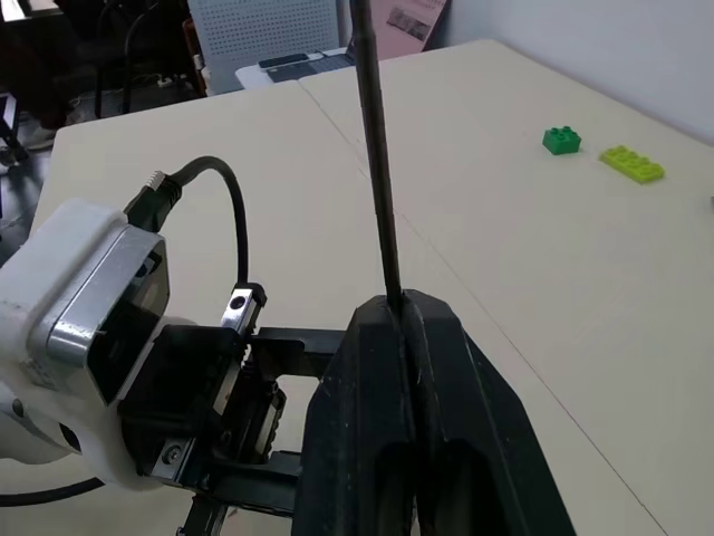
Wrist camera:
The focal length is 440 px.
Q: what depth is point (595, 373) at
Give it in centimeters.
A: ~32.1 centimeters.
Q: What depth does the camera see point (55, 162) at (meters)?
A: ~0.612 meters.
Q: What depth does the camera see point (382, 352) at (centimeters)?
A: ~7.0 centimeters.
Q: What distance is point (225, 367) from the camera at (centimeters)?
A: ~15.6 centimeters.
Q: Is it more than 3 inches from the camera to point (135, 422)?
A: Yes.
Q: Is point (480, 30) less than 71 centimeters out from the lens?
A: No.
